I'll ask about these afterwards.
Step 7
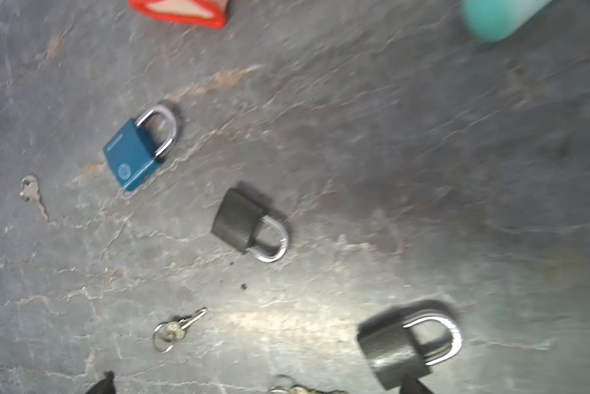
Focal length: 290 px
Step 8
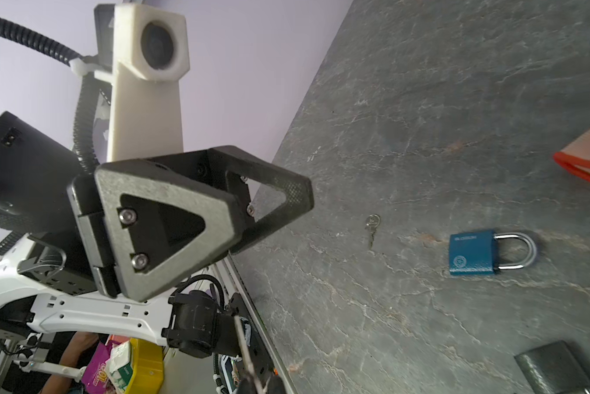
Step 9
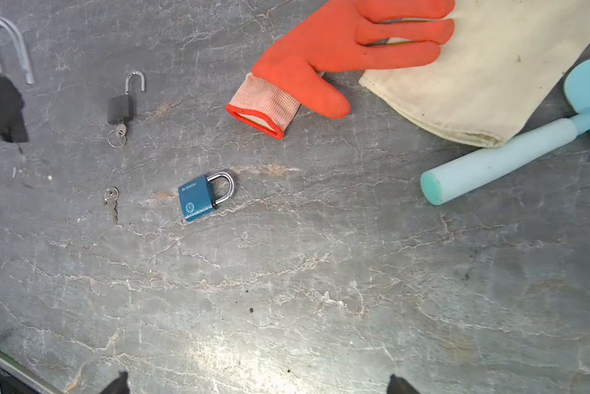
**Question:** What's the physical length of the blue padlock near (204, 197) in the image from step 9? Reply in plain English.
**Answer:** A ruler laid along the blue padlock near (204, 197) in the image from step 9 would read about 0.061 meters.

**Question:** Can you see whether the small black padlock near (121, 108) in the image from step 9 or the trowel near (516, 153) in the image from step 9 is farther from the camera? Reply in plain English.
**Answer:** Comparing how far the small black padlock near (121, 108) in the image from step 9 and the trowel near (516, 153) in the image from step 9 are from the camera, the farther is the small black padlock.

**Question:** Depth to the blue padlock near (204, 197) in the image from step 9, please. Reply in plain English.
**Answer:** The z-distance from the camera to the blue padlock near (204, 197) in the image from step 9 is 0.303 meters.

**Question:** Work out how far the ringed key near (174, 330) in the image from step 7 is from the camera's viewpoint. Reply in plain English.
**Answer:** By my estimate, the ringed key near (174, 330) in the image from step 7 is 0.228 meters from the camera.

